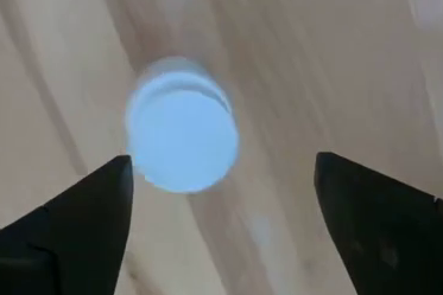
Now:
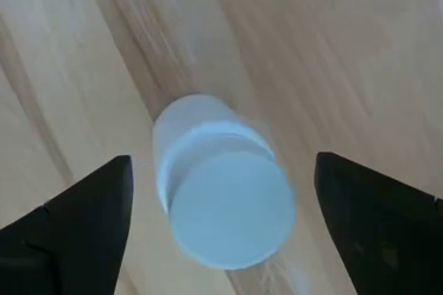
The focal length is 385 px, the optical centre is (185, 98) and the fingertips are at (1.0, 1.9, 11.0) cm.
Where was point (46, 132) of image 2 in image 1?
[41, 81]
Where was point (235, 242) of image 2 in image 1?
[186, 167]
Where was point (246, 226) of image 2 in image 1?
[195, 155]
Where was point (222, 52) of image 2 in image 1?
[201, 20]
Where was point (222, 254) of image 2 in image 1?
[178, 178]
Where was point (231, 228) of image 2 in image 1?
[182, 155]
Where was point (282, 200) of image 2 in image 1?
[225, 135]
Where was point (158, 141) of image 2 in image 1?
[135, 91]
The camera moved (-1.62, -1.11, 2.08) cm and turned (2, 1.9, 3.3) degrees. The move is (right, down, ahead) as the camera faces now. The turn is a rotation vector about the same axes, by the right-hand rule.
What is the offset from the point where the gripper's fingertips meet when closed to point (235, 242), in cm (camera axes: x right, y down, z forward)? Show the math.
Same point in image 1: (186, 167)
Lens distortion: small
With the camera's turn undone = (186, 167) rotated by (-2, -1.9, -3.3) degrees = (178, 181)
Parallax in y = 181 - 242 = -61 px
Pixels from centre = 181 - 98 = 83 px
Depth = (focal length * move down - pixels from centre * move ahead) / parallax = (385 * (-1.11) - 83 * 2.08) / (-61) = (-427.35 - 172.64) / (-61) = -599.99 / (-61) = 9.8 cm
Right of the camera = (x - centre x) * depth / focal length = (235 - 185) * 9.8 / 385 = 1.3 cm
Down from the camera = (y - centre y) * depth / focal length = (242 - 98) * 9.8 / 385 = 3.7 cm
From the fingertips = (right, down, depth) - fingertips = (1.3, 3.7, 9.8) - (1.0, 1.9, 11.0) = (0.3, 1.8, -1.2) cm
Between the fingers? maybe
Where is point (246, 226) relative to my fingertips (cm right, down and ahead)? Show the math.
Same point in image 1: (195, 155)
Lens distortion: small
With the camera's turn undone = (195, 155) rotated by (-2, -1.9, -3.3) degrees = (186, 168)
Parallax in x = 186 - 246 = -60 px
Pixels from centre = 186 - 185 = 1 px
Depth = (focal length * move right - pixels from centre * move ahead) / parallax = (385 * (-1.62) - 1 * 2.08) / (-60) = (-623.7 - 2.08) / (-60) = -625.78 / (-60) = 10.4 cm
Right of the camera = (x - centre x) * depth / focal length = (246 - 185) * 10.4 / 385 = 1.6 cm
Down from the camera = (y - centre y) * depth / focal length = (226 - 98) * 10.4 / 385 = 3.5 cm
From the fingertips = (right, down, depth) - fingertips = (1.6, 3.5, 10.4) - (1.0, 1.9, 11.0) = (0.6, 1.6, -0.6) cm
Between the fingers? maybe
